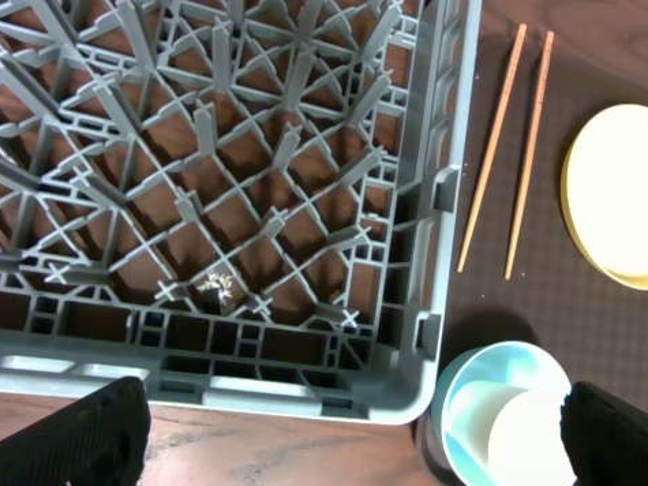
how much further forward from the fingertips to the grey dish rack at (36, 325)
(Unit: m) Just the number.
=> 0.165
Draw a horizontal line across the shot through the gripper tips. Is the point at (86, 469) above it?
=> no
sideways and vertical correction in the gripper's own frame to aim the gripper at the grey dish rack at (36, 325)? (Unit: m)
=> left by 0.210 and down by 0.101
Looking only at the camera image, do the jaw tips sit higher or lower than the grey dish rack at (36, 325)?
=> lower
